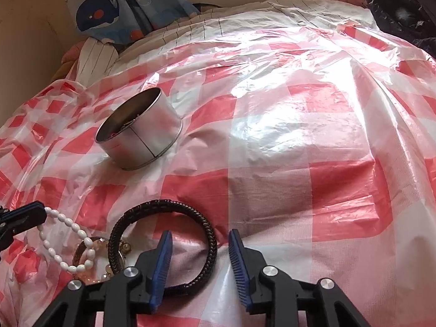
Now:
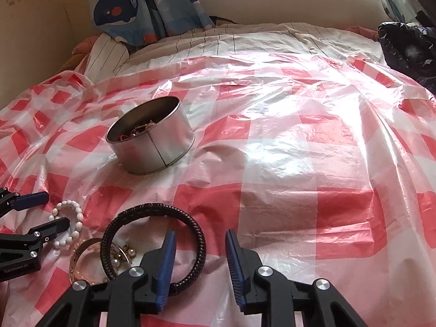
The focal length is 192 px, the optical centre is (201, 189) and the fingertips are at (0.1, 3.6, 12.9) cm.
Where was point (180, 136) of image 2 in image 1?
[167, 126]
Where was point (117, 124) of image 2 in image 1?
[106, 123]
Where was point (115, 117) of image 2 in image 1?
[106, 117]
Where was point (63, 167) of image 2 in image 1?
[61, 173]
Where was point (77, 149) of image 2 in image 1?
[72, 154]
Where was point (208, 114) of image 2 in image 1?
[195, 99]
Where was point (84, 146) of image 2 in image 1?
[79, 149]
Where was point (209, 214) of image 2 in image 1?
[197, 204]
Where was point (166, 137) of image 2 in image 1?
[152, 129]
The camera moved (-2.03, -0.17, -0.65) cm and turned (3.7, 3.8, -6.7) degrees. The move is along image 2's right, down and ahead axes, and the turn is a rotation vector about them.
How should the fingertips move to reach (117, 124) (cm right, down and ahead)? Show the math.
Same point in image 1: (106, 123)
Lens distortion: too large to triangulate
Depth by eye ≈ 22.7 cm
Right of the camera ≈ -11.1 cm
Down from the camera ≈ -8.6 cm
Offset = (right, down, depth) - fingertips = (-11.1, -8.6, 22.7) - (0.1, 3.6, 12.9) = (-11.2, -12.2, 9.8) cm
If I closed now, would that point be between the fingertips? no
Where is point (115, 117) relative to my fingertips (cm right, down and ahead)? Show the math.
Same point in image 1: (106, 117)
Lens distortion: too large to triangulate
Depth by eye ≈ 28.6 cm
Right of the camera ≈ -14.5 cm
Down from the camera ≈ -12.1 cm
Offset = (right, down, depth) - fingertips = (-14.5, -12.1, 28.6) - (0.1, 3.6, 12.9) = (-14.6, -15.7, 15.7) cm
If I closed now, would that point be between the fingertips? no
